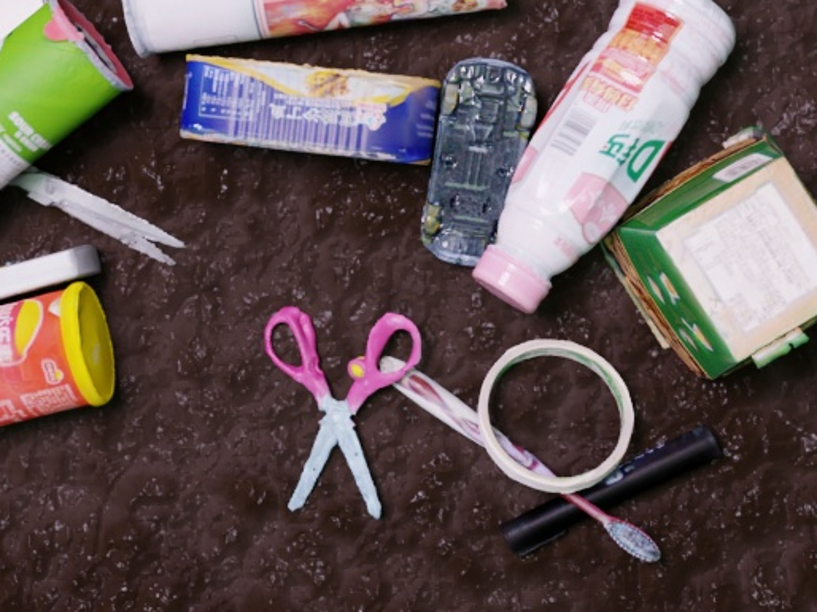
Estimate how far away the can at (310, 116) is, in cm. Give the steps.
Opposite edges: (184, 93), (436, 121)
Actual size ≈ 14.6 cm
Size in the image = √((436 − 184)² + (121 − 93)²) = 254 px
Focal length ≈ 1460 px
Distance = focal length × actual size / size in the image = 1460 × 14.6 / 254 = 83.9 cm
